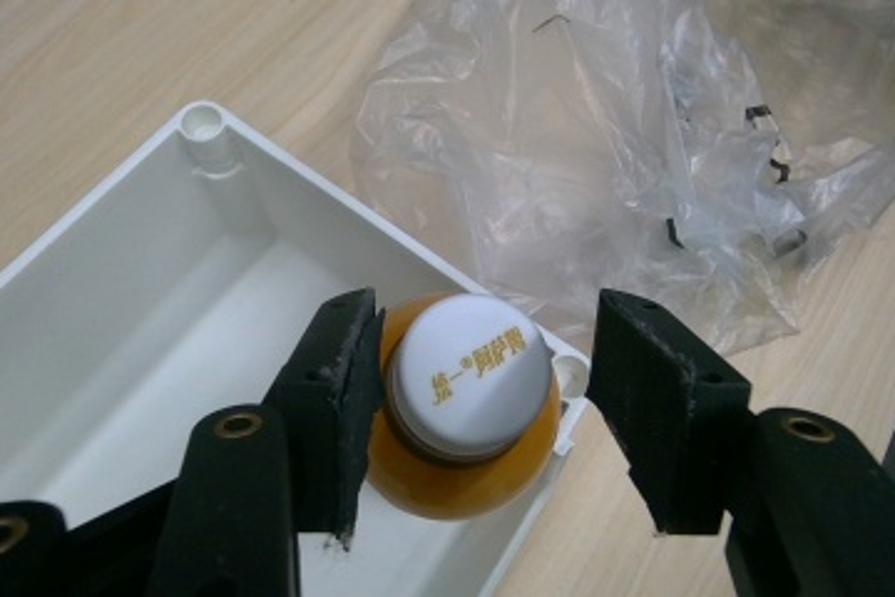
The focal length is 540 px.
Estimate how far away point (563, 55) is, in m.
0.220
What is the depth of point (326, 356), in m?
0.078
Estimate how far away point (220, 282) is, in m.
0.270
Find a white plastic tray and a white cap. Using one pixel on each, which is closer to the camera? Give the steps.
White plastic tray: pixel (135, 327), depth ~ 25.4 cm
White cap: pixel (471, 369), depth ~ 9.1 cm
Compare the depths: 9.1 < 25.4
Closer to the camera: white cap
